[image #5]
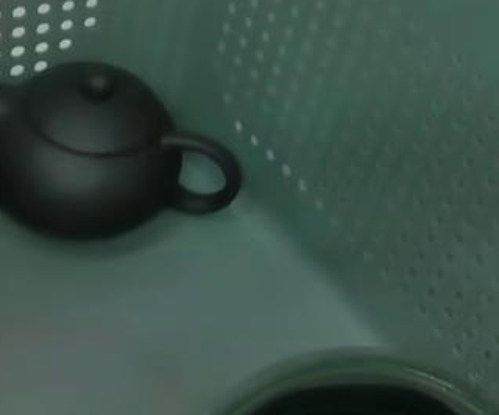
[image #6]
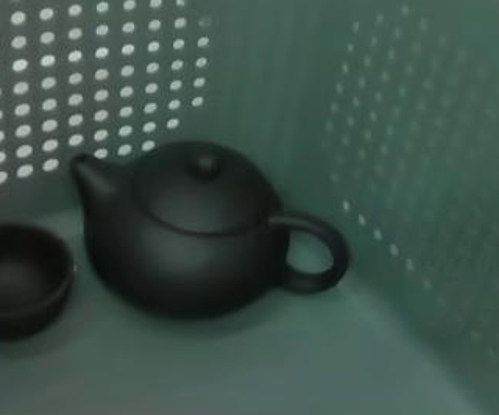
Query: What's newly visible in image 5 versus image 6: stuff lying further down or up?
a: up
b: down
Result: b
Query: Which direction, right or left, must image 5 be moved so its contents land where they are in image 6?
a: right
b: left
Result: a
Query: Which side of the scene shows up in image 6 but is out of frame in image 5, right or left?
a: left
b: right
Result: a
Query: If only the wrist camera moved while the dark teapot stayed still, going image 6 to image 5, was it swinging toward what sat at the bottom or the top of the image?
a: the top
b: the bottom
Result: b
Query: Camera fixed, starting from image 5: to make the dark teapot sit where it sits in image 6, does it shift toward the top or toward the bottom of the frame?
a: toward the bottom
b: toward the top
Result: a
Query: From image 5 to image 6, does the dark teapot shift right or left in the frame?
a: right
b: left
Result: a
